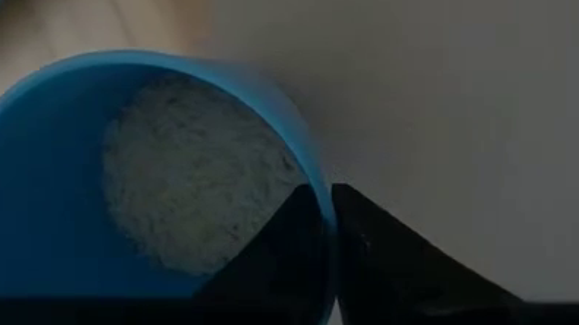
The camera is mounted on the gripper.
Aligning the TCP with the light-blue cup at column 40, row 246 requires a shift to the left.
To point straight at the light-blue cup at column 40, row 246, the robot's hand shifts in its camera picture down.
